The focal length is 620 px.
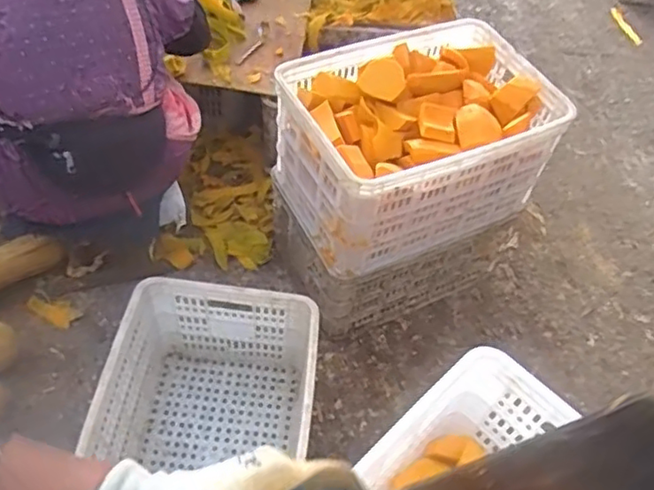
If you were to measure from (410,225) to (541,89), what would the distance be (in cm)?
41.8

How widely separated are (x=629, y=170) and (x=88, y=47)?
1753 millimetres

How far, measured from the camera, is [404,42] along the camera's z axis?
143.8 centimetres

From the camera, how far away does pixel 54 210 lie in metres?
1.334

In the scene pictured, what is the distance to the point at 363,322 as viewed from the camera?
1.591m

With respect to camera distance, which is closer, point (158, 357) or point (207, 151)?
point (158, 357)

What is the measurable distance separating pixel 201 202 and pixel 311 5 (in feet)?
2.720

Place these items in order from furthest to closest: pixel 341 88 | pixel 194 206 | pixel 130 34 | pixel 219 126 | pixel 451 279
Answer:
pixel 219 126
pixel 194 206
pixel 451 279
pixel 341 88
pixel 130 34

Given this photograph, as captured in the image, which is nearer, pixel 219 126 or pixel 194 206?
pixel 194 206

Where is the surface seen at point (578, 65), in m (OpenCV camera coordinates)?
(1.032, -0.740, 2.527)

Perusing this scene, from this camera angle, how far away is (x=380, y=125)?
1.290 m

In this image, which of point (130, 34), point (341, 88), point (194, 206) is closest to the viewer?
point (130, 34)

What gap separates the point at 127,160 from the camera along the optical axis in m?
1.242

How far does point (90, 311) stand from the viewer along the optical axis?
1568mm

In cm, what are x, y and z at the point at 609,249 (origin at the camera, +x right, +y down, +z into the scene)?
(84.5, 1.5, 184.1)

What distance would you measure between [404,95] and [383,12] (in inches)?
36.30

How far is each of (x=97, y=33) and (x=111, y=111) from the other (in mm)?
153

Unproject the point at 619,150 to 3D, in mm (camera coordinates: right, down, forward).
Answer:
(1031, -333, 2172)

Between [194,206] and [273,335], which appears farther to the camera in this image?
[194,206]

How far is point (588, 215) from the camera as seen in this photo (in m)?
1.950

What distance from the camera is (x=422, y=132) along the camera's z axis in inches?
49.02

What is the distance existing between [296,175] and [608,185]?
3.915 ft

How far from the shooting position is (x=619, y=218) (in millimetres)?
1931
